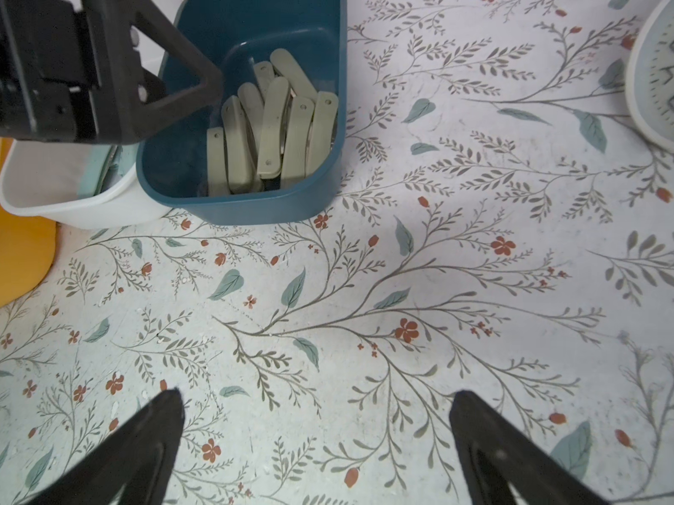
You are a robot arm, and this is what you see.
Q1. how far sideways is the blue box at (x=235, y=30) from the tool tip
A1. 3.8 inches left.

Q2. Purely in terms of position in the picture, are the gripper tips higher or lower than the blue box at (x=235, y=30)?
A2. Lower.

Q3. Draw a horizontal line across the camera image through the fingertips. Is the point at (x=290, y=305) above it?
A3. Yes.

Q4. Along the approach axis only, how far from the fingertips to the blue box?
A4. 12.7 inches.

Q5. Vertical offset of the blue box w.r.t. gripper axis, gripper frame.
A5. 5.9 inches up.

